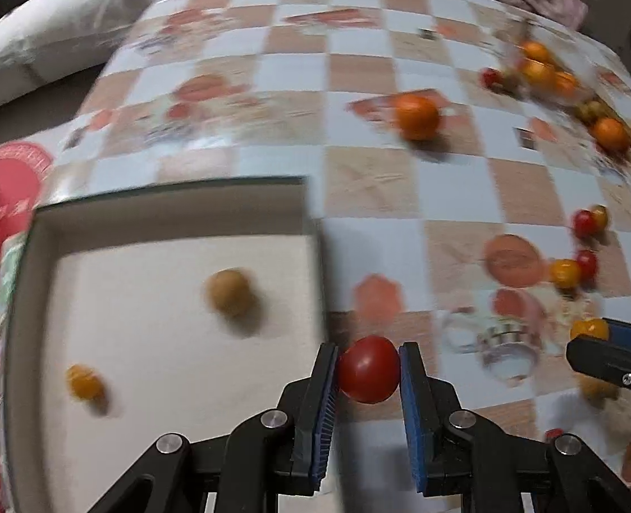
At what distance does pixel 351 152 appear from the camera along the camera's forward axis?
9.86 inches

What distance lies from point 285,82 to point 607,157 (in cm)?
34.4

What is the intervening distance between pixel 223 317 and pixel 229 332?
1.0 centimetres

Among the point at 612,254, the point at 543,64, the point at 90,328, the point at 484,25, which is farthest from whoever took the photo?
the point at 484,25

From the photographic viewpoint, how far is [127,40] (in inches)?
13.00

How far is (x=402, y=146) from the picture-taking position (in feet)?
0.832

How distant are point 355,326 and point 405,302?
35 mm

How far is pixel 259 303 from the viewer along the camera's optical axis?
20.0 cm

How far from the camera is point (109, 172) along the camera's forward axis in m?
0.245

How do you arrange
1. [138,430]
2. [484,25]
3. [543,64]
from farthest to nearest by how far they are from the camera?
[484,25], [543,64], [138,430]

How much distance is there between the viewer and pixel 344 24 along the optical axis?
1.083 feet

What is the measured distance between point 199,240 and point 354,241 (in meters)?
0.101

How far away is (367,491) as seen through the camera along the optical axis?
159mm

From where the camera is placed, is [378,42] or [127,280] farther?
[378,42]

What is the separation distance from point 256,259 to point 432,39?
12.60 inches

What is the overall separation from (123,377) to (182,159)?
0.531 ft

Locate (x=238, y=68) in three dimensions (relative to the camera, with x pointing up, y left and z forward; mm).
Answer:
(179, 79, 293)

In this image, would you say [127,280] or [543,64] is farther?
[543,64]

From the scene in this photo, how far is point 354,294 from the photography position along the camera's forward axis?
0.678 feet

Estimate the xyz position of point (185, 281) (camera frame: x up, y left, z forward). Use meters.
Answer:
(-0.015, 0.082, 0.205)

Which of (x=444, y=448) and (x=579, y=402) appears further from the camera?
(x=579, y=402)

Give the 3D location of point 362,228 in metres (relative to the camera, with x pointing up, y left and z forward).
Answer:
(0.018, -0.030, 0.224)

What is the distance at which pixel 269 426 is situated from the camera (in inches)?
2.85
